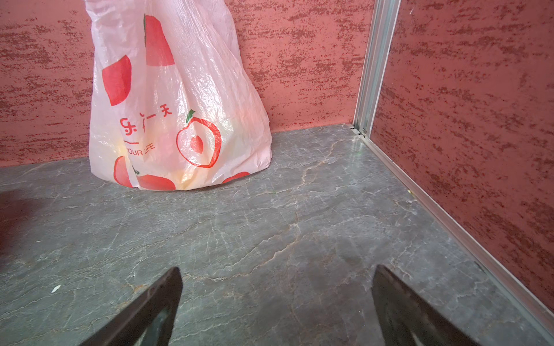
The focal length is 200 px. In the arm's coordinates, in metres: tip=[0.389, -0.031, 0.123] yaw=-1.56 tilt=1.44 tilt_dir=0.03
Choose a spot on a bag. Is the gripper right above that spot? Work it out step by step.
Bag: at (174, 114)
Where the gripper would land: below the image
Gap right in the image ~ -0.118 m
Gap up in the image ~ 0.183 m
Image right, in the arm's axes = (cos(yaw), sin(yaw)) = (cos(-1.56), sin(-1.56)) = (0.011, -1.000)
Image up, in the arm's axes = (-sin(yaw), cos(yaw)) = (1.000, 0.011)
Move = gap right * image right + gap up * image up = -0.118 * (0.011, -1.000) + 0.183 * (1.000, 0.011) = (0.182, 0.120) m
Goal = tip + move = (0.389, -0.031) + (0.182, 0.120) = (0.571, 0.089) m
Distance to move = sqrt(0.182**2 + 0.120**2) = 0.218 m
Lined up (within 0.02 m)? 0.218 >= 0.02, so no
